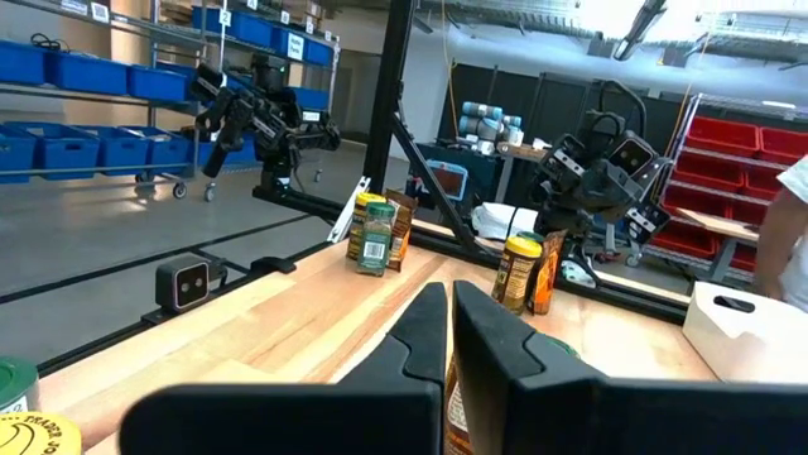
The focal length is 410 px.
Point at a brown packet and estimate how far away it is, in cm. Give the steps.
Pixel: (405, 204)
Edge pixels: (401, 193), (403, 259)
Apparent size = sqrt((403 - 401)**2 + (259 - 193)**2) = 66 px
Real size ~ 10.5 cm
Distance from the camera = focal length * real size / apparent size = 410 * 10.5 / 66 = 65.2 cm
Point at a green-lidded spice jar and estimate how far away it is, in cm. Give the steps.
Pixel: (376, 229)
Edge pixels: (370, 273), (382, 202)
Apparent size = sqrt((382 - 370)**2 + (273 - 202)**2) = 72 px
Real size ~ 10.9 cm
Distance from the camera = focal length * real size / apparent size = 410 * 10.9 / 72 = 62.1 cm
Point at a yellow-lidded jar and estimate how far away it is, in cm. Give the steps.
Pixel: (523, 248)
Edge pixels: (499, 268), (529, 278)
Apparent size = sqrt((529 - 499)**2 + (278 - 268)**2) = 32 px
Real size ~ 4.2 cm
Distance from the camera = focal length * real size / apparent size = 410 * 4.2 / 32 = 53.8 cm
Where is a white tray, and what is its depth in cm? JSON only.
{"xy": [750, 345], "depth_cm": 47.1}
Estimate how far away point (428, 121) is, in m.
4.962
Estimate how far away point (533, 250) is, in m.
0.544
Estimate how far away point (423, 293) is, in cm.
9.7
